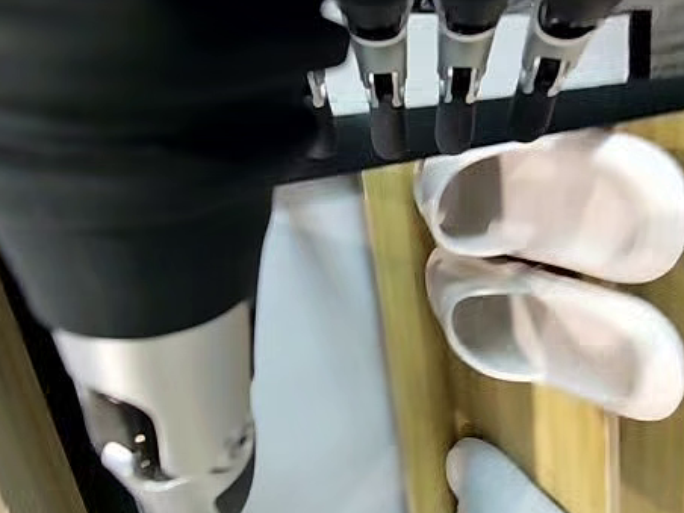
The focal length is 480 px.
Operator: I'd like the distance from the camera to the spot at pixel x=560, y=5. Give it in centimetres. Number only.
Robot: 9.6
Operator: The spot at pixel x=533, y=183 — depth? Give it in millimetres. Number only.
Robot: 323
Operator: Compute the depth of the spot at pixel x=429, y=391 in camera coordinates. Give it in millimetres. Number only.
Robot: 502
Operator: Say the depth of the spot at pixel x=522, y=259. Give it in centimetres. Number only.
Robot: 35.3
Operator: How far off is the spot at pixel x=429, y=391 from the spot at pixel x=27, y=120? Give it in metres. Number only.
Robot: 0.499
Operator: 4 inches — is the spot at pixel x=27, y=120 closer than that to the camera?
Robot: yep
